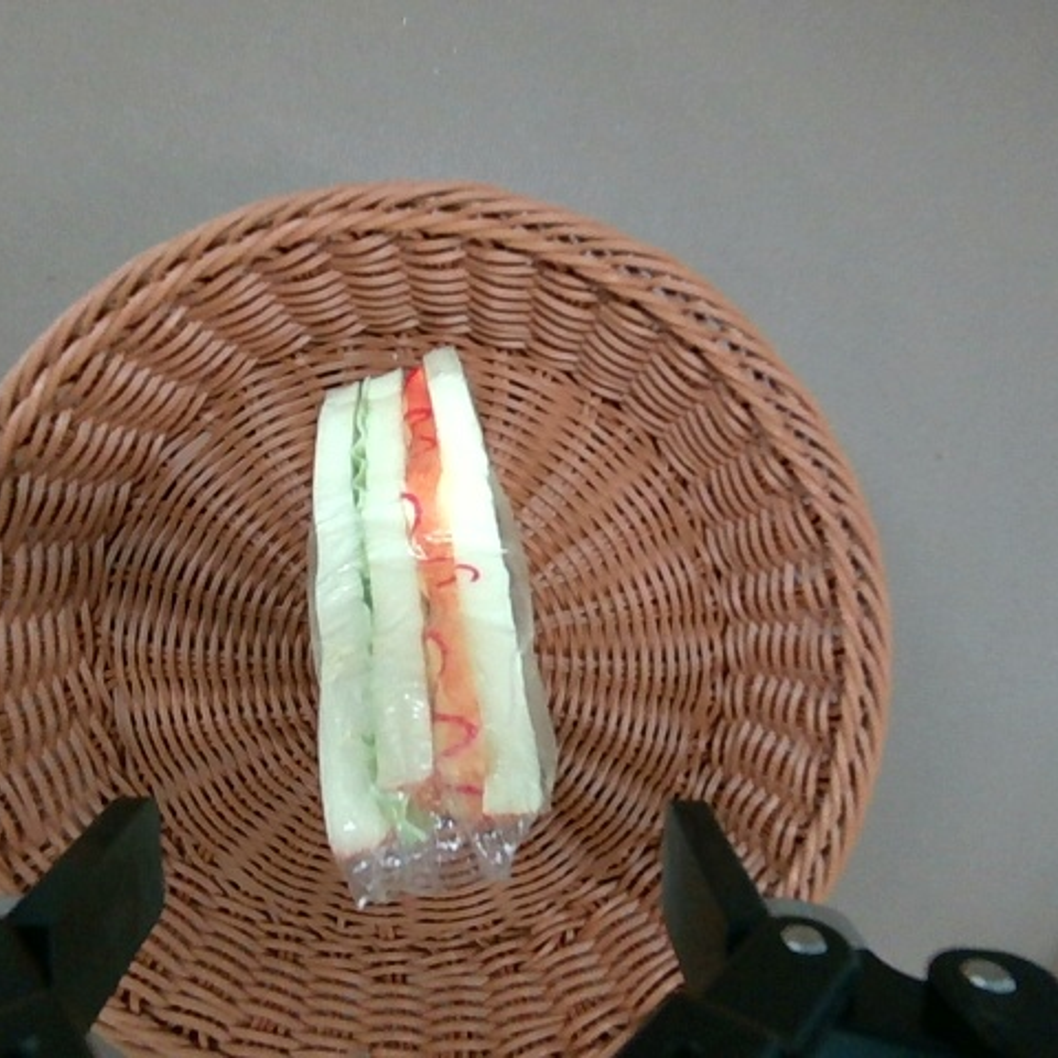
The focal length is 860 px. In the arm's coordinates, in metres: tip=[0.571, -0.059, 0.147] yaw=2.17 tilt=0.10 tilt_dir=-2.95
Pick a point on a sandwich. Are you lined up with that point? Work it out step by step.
Sandwich: at (428, 627)
Going straight down, the gripper lands at: (421, 779)
Offset right in the image ~ 0.002 m
Offset up in the image ~ 0.029 m
Image right, in the arm's axes = (cos(yaw), sin(yaw)) = (cos(2.17), sin(2.17)) = (-0.564, 0.826)
Image up, in the arm's axes = (-sin(yaw), cos(yaw)) = (-0.826, -0.564)
Move = offset right * image right + offset up * image up = 0.002 * (-0.564, 0.826) + 0.029 * (-0.826, -0.564) = (-0.025, -0.015) m
New position = tip + move = (0.571, -0.059) + (-0.025, -0.015) = (0.546, -0.074) m
Distance to move = sqrt((-0.025)**2 + (-0.015)**2) = 0.029 m
Lined up (within 0.02 m)? 0.029 >= 0.02, so no
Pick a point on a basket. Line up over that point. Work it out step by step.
Basket: at (104, 571)
Going straight down, the gripper lands at: (421, 779)
Offset right in the image ~ -0.111 m
Offset up in the image ~ 0.033 m
Image right, in the arm's axes = (cos(yaw), sin(yaw)) = (cos(2.17), sin(2.17)) = (-0.564, 0.826)
Image up, in the arm's axes = (-sin(yaw), cos(yaw)) = (-0.826, -0.564)
Move = offset right * image right + offset up * image up = -0.111 * (-0.564, 0.826) + 0.033 * (-0.826, -0.564) = (0.035, -0.110) m
New position = tip + move = (0.571, -0.059) + (0.035, -0.110) = (0.606, -0.169) m
Distance to move = sqrt(0.035**2 + (-0.110)**2) = 0.115 m
Lined up before moving (within 0.02 m)? 0.115 >= 0.02, so no
